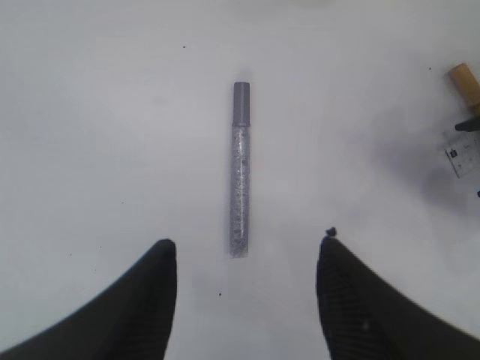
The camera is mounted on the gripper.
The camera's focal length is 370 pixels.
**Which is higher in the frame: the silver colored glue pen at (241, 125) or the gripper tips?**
the silver colored glue pen at (241, 125)

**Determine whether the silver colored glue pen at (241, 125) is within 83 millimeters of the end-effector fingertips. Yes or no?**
no

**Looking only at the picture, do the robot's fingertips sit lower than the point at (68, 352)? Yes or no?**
no

